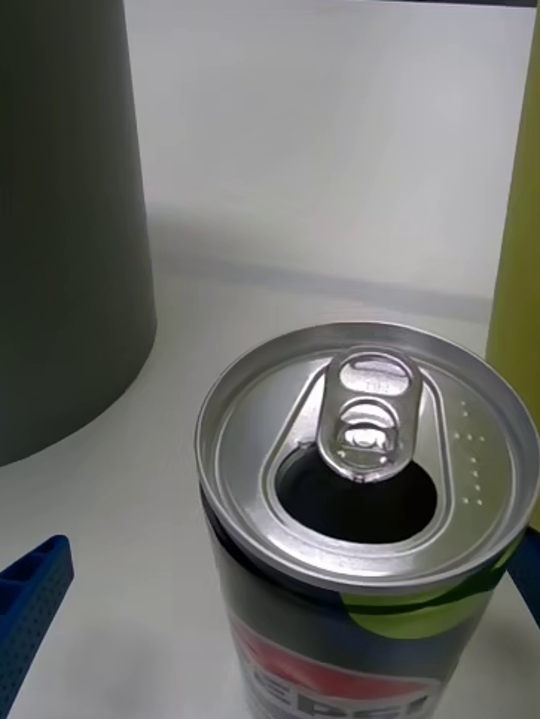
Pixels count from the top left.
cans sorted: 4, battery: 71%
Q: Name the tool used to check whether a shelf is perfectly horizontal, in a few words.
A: A spirit level
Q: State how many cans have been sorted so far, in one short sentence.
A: 4 cans have been sorted so far.
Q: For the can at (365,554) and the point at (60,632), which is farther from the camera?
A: the point at (60,632)
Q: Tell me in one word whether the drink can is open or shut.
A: Open
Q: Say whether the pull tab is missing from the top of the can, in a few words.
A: No, it's still attached.
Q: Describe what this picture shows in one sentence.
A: A Pepsi can stands on a white surface between a dark gray rounded object and a yellow-green one, with blue gripper tips at the edges.
